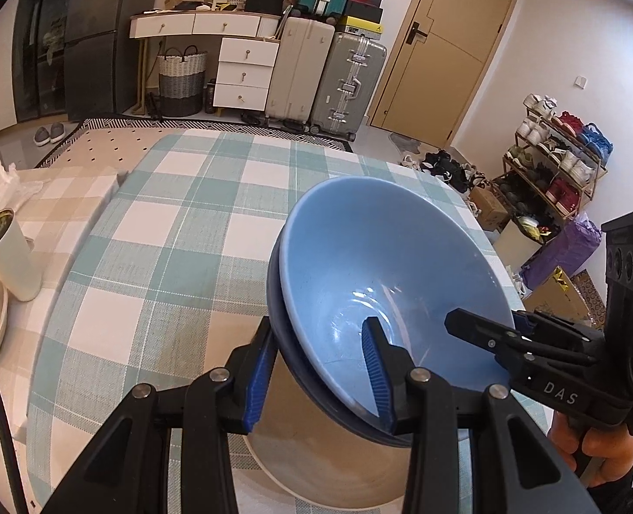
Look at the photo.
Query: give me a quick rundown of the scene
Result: A gripper with black jaws and blue pads is at a stack of bowls on a cloth-covered table, and a second black gripper held by a hand reaches in from the right. Behind the table are a white desk with drawers, suitcases, a closed door and a rack full of shoes.
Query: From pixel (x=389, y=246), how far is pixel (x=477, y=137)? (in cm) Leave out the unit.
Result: 314
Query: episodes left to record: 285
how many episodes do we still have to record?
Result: 285 episodes
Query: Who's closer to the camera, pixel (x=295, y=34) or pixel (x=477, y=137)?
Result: pixel (x=295, y=34)
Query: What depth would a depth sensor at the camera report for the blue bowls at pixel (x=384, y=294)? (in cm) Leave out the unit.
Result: 22
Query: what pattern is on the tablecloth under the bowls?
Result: checked plaid
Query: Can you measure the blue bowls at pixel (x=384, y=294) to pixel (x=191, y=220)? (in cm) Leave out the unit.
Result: 31
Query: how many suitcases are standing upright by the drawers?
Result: There are two suitcases.
